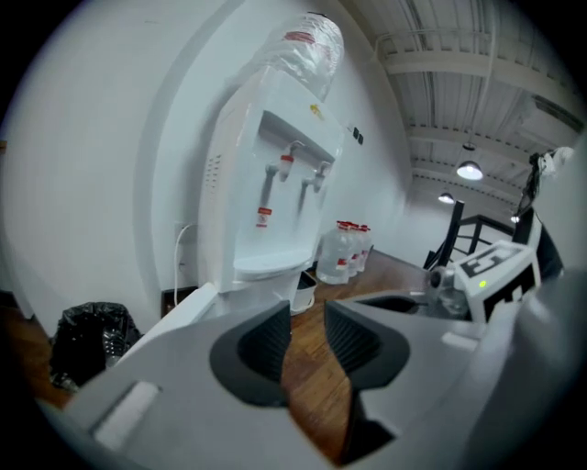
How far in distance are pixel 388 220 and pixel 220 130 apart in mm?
3028

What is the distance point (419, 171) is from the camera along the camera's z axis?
3.038 meters

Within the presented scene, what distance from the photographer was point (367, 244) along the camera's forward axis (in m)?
1.311

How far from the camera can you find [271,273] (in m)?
0.285

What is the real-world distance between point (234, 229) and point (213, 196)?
0.102 m

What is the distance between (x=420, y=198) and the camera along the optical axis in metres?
3.218

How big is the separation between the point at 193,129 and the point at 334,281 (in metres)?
1.240

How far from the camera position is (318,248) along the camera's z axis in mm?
1158

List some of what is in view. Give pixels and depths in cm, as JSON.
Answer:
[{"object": "dispenser", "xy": [275, 184], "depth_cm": 28.2}]

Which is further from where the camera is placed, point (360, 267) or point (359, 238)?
point (360, 267)

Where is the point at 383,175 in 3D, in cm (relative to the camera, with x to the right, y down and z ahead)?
(124.8, -82.6, 173.0)

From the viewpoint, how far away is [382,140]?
1.437 metres

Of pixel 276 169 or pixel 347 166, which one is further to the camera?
pixel 347 166

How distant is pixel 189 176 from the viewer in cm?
43.5

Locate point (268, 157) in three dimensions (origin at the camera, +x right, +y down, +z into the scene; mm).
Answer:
(-57, -146, 245)

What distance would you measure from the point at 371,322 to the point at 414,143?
4.154 meters

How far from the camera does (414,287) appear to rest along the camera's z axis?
1.196m

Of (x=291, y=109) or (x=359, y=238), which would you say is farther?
(x=359, y=238)
